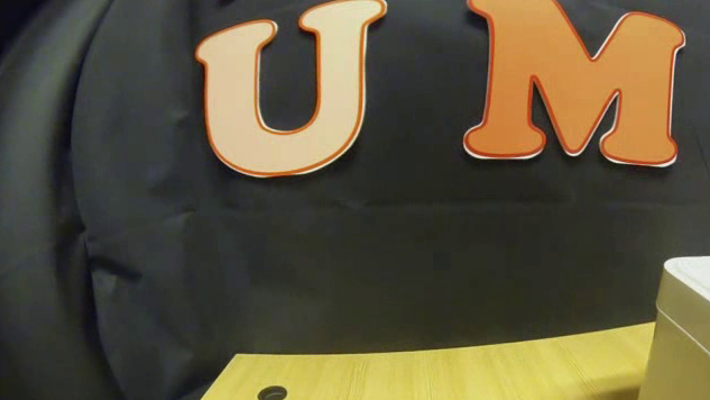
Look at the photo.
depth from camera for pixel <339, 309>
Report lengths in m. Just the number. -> 0.595
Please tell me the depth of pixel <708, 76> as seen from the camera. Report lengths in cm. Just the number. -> 36.8
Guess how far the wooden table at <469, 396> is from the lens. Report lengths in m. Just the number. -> 0.452
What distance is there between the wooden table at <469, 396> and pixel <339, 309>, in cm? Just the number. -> 27.4
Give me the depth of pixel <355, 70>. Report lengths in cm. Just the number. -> 49.8
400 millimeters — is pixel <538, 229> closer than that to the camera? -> No.
